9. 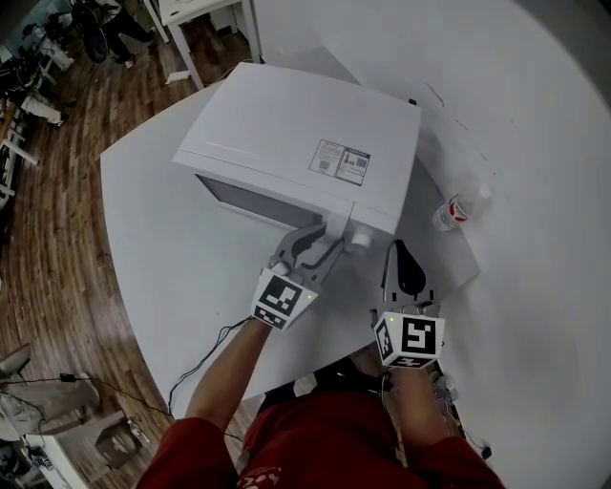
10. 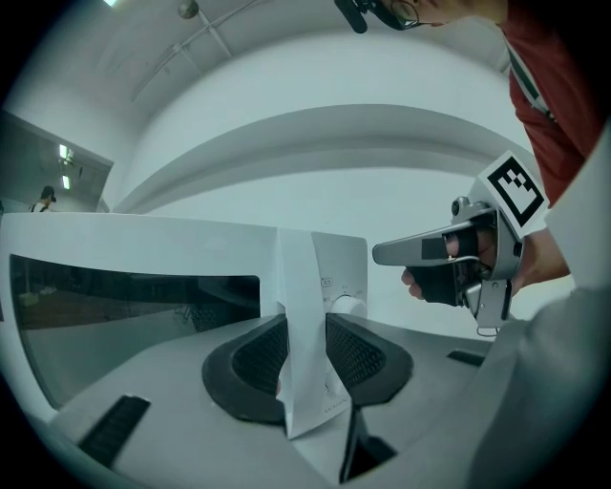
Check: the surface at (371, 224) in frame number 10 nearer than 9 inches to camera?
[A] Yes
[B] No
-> [B]
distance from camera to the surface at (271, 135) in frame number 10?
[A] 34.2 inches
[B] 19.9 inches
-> [B]
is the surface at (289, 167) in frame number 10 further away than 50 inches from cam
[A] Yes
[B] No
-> [B]
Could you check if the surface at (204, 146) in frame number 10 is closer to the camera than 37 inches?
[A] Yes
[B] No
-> [A]
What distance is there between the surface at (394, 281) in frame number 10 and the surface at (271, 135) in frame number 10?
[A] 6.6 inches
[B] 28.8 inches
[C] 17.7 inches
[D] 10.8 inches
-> [B]
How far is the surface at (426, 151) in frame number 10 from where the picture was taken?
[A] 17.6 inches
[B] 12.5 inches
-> [A]
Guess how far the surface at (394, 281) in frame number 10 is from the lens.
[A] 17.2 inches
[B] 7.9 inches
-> [A]
